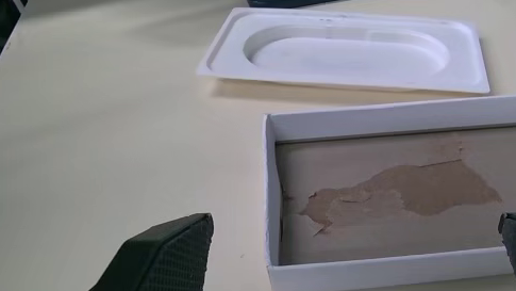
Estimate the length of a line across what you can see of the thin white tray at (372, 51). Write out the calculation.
Real span ≈ 17.4 cm
Edges: (214, 40), (482, 59)
Apparent span = √((482 − 214)² + (59 − 40)²) = 269 px
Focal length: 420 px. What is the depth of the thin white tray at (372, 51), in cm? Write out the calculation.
Depth = focal length × real span / apparent span = 420 × 17.4 / 269 = 27.2 cm
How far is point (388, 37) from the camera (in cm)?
29.4
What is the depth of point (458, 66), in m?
0.264
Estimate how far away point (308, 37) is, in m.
0.297
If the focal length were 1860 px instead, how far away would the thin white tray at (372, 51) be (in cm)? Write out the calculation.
Depth = focal length × real span / apparent span = 1860 × 17.4 / 269 = 120.3 cm
